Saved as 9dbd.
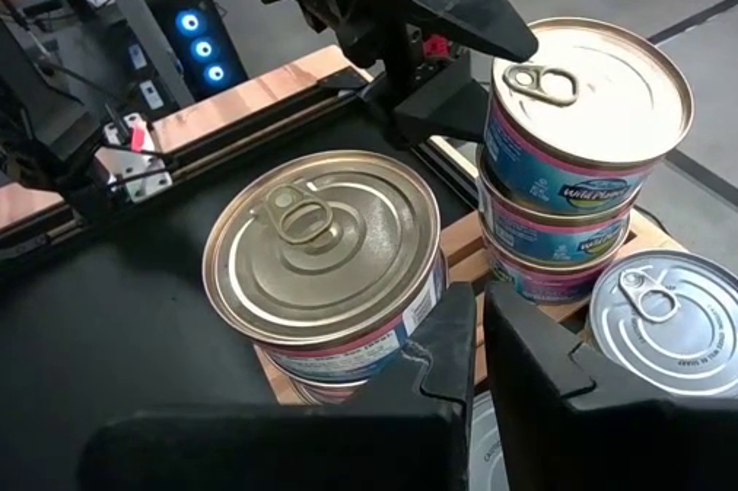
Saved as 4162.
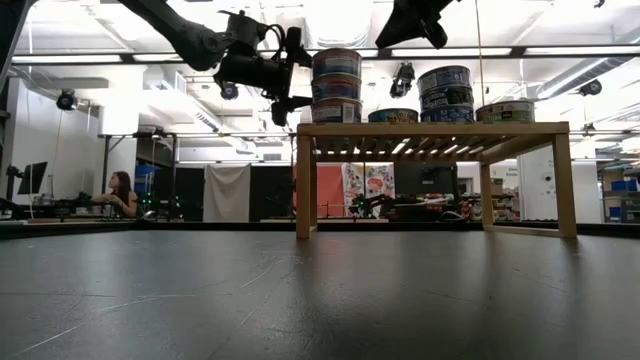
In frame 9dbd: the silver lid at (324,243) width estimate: 0.083 m
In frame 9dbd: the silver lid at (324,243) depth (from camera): 0.170 m
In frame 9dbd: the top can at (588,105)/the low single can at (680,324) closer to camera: the top can
